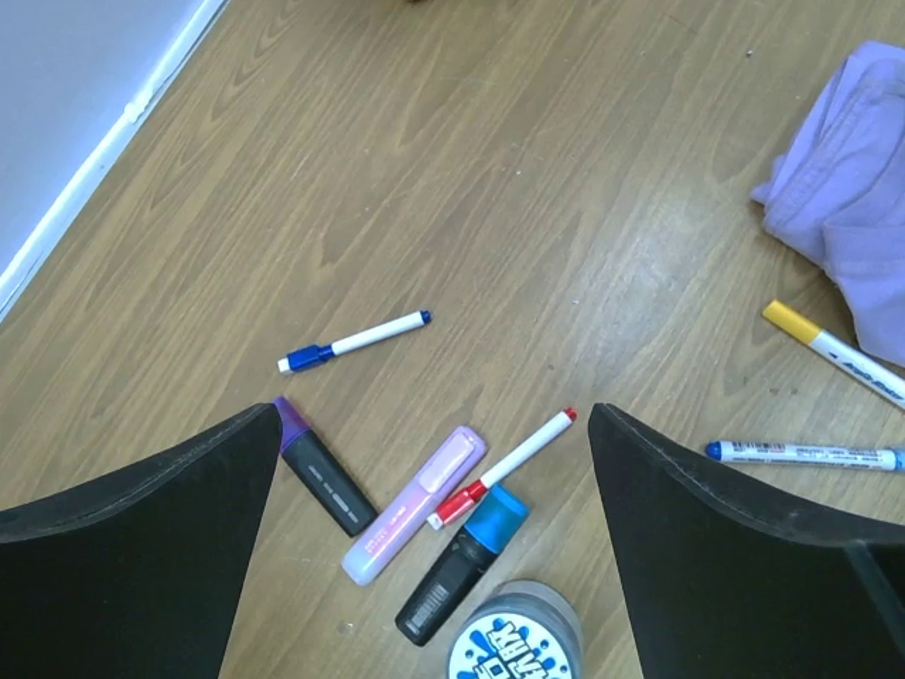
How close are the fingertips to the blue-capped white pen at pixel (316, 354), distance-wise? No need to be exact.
about 25 centimeters
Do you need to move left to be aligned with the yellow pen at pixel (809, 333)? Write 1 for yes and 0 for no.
0
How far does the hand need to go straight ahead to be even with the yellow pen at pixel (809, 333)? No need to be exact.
about 13 centimeters
